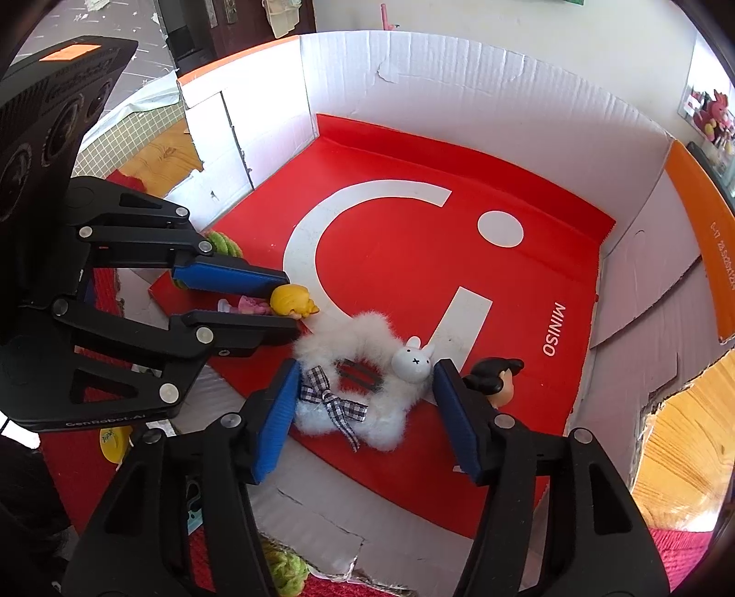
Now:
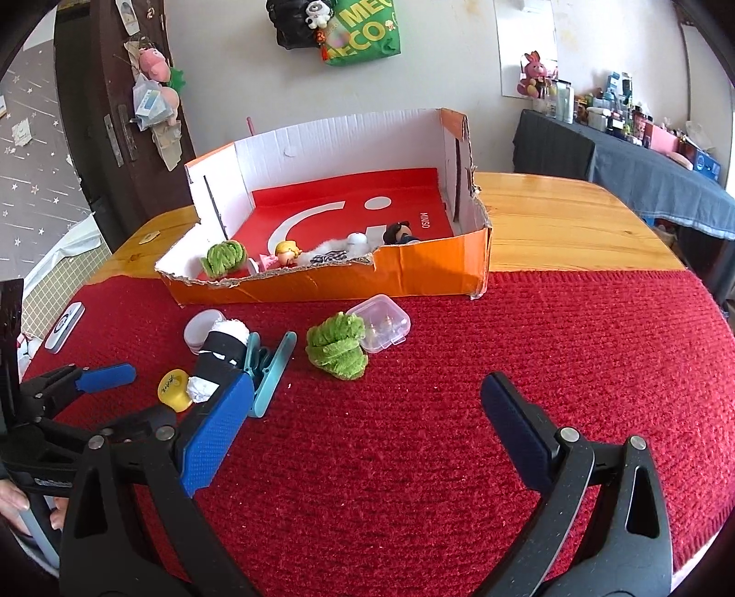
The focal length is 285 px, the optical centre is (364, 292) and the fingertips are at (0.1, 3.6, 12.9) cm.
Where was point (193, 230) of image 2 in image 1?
[188, 180]
